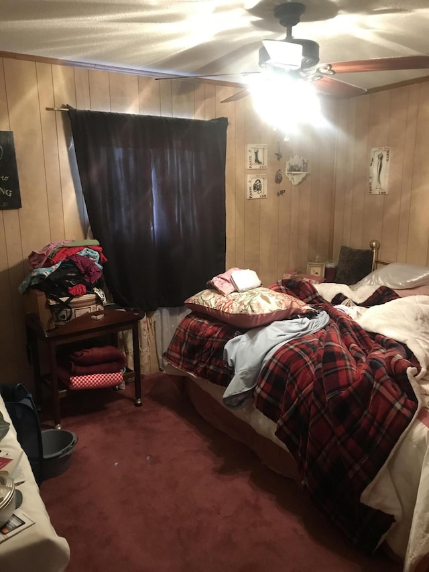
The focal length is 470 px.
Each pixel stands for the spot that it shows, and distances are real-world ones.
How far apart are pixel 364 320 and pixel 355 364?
0.54 meters

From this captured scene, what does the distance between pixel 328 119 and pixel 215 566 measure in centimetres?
382

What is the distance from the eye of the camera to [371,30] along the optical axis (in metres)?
2.54

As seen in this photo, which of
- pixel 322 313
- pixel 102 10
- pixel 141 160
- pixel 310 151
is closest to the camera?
pixel 102 10

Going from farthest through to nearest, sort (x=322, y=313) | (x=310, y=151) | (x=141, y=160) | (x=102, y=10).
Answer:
1. (x=310, y=151)
2. (x=141, y=160)
3. (x=322, y=313)
4. (x=102, y=10)

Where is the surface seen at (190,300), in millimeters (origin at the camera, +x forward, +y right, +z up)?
(3172, -161, -95)

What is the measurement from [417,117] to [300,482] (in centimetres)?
298

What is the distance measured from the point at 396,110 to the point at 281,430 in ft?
9.74

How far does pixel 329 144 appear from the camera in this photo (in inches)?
176

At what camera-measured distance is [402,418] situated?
1.86m

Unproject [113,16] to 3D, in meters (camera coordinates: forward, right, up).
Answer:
(2.26, -0.49, 1.30)

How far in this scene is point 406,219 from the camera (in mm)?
3930

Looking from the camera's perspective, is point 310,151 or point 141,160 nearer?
point 141,160

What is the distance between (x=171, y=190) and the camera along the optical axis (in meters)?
3.59

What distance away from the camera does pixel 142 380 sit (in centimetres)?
371

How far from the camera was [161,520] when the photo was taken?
2.19 m

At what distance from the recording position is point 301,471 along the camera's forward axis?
7.03ft

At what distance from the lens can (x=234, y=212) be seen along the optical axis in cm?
405

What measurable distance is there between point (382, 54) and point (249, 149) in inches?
51.8

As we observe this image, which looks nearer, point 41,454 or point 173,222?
point 41,454

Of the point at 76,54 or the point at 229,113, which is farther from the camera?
the point at 229,113

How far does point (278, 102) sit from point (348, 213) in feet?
5.38

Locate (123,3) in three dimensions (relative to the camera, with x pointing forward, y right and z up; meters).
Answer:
(2.11, -0.41, 1.28)
